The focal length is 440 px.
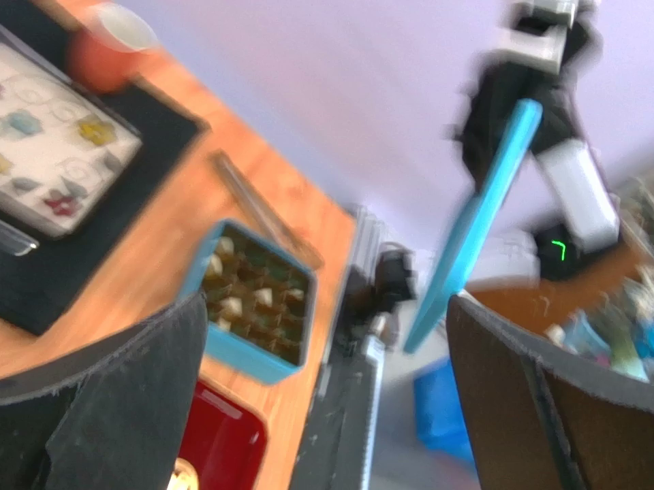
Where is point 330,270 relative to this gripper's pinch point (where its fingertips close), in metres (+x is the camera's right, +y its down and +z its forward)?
(0.006, 0.028, 0.687)

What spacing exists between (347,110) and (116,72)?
433mm

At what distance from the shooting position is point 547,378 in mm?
80

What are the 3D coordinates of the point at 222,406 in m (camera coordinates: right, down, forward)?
(-0.128, 0.199, 0.541)

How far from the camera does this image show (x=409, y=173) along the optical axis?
3.245 feet

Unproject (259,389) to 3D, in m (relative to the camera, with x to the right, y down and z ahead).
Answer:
(-0.091, 0.196, 0.597)

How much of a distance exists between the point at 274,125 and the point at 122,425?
2.914ft

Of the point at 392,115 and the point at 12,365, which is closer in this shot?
the point at 12,365

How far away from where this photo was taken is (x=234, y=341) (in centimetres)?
54.6

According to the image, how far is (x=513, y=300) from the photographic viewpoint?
2.65 metres

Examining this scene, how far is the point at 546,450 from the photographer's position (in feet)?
0.26

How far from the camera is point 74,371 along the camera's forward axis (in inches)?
3.14

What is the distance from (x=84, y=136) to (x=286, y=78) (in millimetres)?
416

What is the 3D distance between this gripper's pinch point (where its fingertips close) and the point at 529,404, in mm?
76

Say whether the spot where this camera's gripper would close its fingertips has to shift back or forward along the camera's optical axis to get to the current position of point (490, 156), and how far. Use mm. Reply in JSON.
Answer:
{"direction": "forward", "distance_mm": 251}

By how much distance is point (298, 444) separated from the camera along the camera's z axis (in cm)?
59.3

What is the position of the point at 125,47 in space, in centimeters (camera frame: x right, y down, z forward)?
(-28.0, -27.5, 61.4)

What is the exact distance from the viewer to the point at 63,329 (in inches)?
18.42

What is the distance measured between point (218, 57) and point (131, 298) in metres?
0.54

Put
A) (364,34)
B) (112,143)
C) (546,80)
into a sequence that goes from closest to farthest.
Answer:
1. (546,80)
2. (112,143)
3. (364,34)

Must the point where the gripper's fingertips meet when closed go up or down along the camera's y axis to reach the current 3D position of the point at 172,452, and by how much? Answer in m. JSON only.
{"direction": "down", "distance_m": 0.035}

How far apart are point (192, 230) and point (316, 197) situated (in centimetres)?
33.5

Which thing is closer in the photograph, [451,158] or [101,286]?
[101,286]

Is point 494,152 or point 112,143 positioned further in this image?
point 112,143

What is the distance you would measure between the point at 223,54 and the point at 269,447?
706 mm

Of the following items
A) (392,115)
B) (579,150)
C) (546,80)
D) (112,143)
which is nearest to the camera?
(546,80)

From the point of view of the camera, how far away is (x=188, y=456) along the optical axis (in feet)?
1.59
